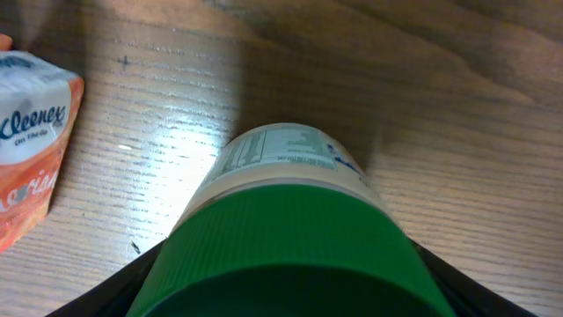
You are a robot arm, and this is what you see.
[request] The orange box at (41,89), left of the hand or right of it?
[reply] Left.
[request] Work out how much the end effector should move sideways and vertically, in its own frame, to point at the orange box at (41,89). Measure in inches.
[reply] Left by 3.0in / up by 2.1in.
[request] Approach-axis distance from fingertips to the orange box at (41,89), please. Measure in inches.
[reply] 0.8in.
